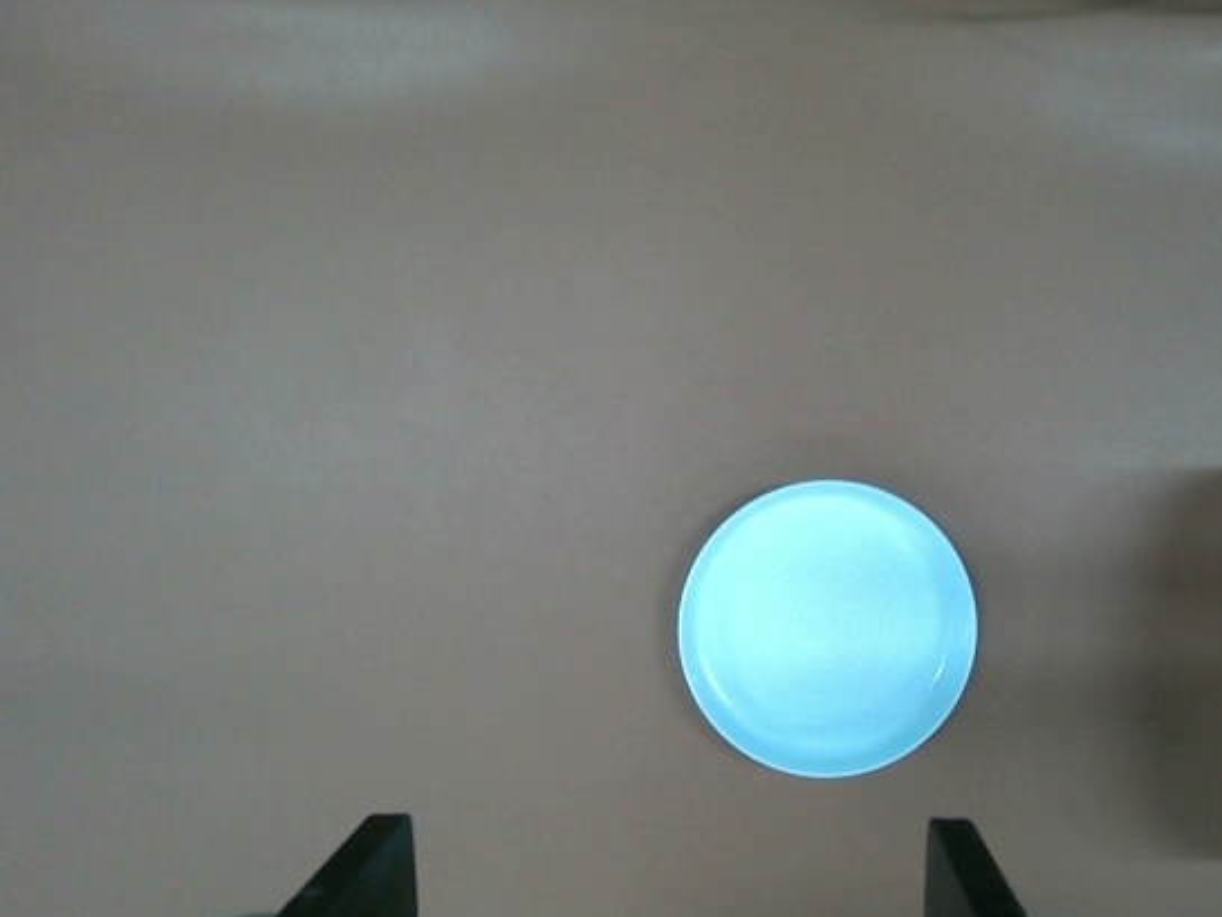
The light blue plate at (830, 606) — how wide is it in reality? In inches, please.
7.3

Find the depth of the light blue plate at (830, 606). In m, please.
0.556

